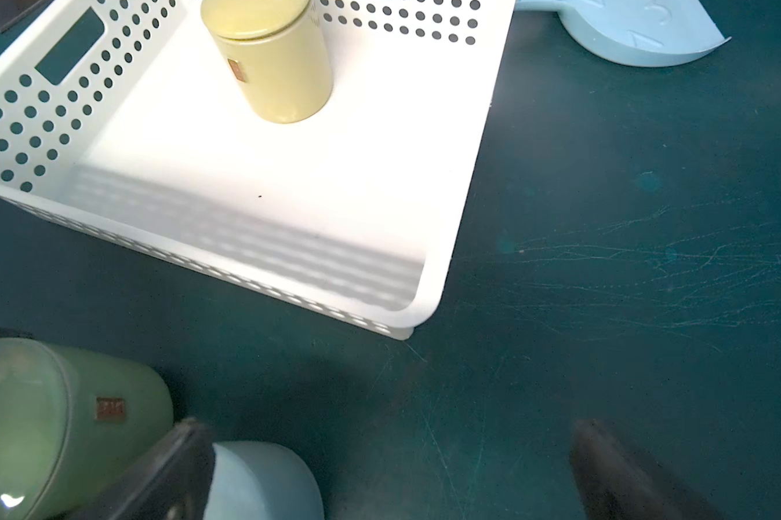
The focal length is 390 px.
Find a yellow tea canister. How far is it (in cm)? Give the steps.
Position in the image: (269, 43)
Opposite edges: (229, 66), (316, 17)
Apparent size = √((316 - 229)² + (66 - 17)²) = 100 px
Actual size ≈ 7.2 cm
Distance from the camera = focal length · actual size / apparent size = 390 · 7.2 / 100 = 28.1 cm
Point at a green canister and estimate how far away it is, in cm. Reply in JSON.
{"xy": [25, 434], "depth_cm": 16.1}
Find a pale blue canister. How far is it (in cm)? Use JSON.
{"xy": [249, 506], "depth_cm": 14.9}
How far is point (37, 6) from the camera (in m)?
0.43
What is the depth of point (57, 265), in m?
0.30
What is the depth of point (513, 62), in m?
0.36
